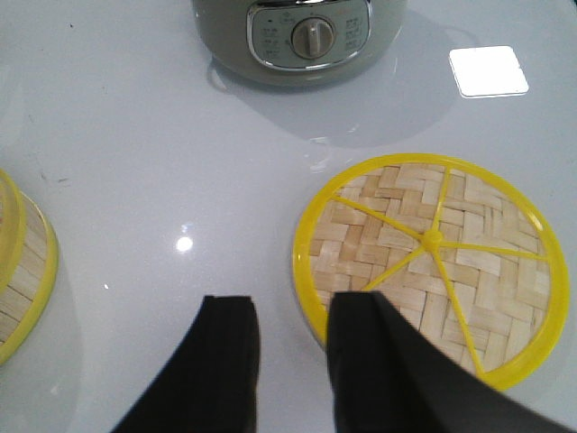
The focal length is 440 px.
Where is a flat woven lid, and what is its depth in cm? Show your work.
Pixel: (432, 262)
Edges: (295, 229), (569, 297)
Apparent size = √((569 − 295)² + (297 − 229)²) = 282 px
Actual size ≈ 22.2 cm
Depth = focal length × actual size ÷ apparent size = 440 × 22.2 ÷ 282 = 34.6 cm
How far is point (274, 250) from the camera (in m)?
0.406
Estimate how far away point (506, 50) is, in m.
0.533
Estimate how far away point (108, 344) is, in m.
0.367
